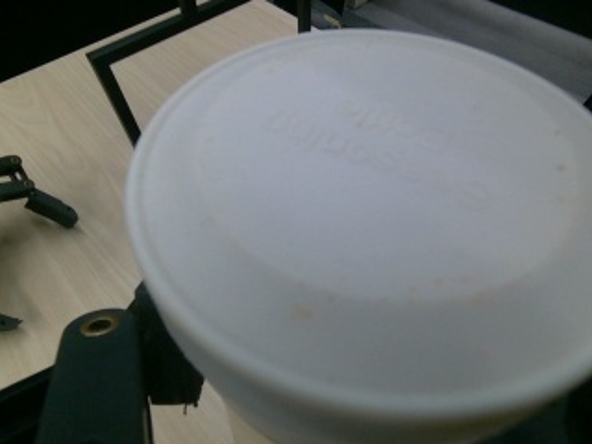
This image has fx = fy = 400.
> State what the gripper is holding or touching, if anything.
It appears to be holding or touching a round white object, like a lidded container or an upside-down tub.
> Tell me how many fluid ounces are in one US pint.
16 fluid ounces
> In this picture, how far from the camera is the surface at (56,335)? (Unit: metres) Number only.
0.294
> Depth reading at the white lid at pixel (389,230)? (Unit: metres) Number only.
0.068
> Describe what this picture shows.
A round white object with faint raised lettering on its flat top fills much of the view, above a light wood-grain surface with black frame pieces and dark mechanical parts around it.
